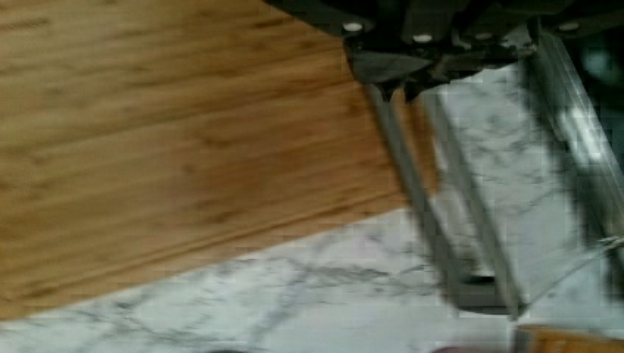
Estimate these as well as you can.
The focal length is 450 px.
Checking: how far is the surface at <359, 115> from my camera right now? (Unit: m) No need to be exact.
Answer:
That's 0.44 meters.
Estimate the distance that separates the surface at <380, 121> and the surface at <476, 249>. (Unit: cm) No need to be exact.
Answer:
Just about 16 centimeters.
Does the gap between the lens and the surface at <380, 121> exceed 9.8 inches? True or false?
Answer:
True.
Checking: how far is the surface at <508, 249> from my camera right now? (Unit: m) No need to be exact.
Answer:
Approximately 0.46 meters.
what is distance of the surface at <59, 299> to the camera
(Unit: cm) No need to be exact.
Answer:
About 37 centimeters from the camera.
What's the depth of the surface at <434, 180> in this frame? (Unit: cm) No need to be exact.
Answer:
Roughly 44 centimeters from the viewpoint.
